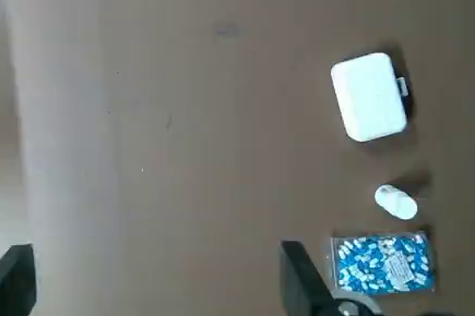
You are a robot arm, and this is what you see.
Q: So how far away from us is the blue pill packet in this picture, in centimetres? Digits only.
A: 57.7
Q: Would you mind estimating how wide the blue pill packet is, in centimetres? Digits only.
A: 8.2
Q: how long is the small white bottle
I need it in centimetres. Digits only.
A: 6.1
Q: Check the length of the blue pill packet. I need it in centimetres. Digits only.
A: 13.5
